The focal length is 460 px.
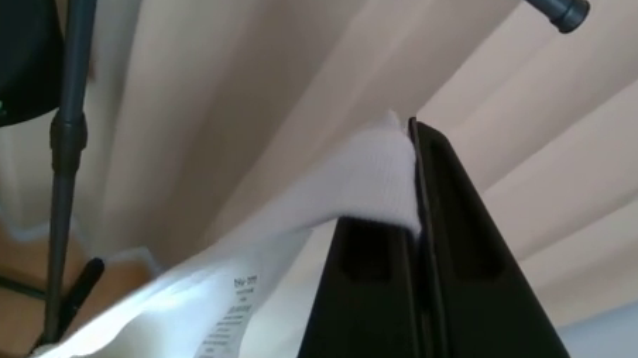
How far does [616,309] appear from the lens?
85.5cm

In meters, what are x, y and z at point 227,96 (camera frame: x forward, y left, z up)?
(0.711, 0.137, 0.128)

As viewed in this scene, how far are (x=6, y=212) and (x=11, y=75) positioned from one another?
2.267 ft

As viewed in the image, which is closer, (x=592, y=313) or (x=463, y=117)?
(x=463, y=117)

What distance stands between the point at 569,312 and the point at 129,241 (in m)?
1.038

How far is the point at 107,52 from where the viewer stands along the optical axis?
0.699 meters

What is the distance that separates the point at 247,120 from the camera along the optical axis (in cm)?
74.3

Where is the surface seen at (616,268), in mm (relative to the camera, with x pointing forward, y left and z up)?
(746, -522, -159)

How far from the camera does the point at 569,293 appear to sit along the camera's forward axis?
0.846m

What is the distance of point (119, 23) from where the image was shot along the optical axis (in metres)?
0.644

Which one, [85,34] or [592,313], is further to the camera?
[592,313]

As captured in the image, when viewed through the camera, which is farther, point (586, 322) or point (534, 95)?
point (586, 322)

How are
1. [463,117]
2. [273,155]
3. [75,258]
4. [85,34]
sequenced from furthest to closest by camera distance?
[75,258], [273,155], [463,117], [85,34]

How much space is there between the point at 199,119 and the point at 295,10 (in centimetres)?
30.4

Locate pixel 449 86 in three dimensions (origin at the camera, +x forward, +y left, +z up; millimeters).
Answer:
(533, -160, 113)

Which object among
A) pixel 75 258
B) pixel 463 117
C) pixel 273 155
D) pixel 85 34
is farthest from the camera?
pixel 75 258

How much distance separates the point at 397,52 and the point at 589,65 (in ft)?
0.698

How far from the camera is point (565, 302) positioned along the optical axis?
873mm

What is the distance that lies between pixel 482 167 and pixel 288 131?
11.99 inches

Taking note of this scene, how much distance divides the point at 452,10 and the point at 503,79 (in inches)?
4.15

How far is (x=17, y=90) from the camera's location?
1.998 feet

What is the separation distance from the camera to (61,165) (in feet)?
1.640

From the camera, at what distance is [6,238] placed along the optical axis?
1.126 metres
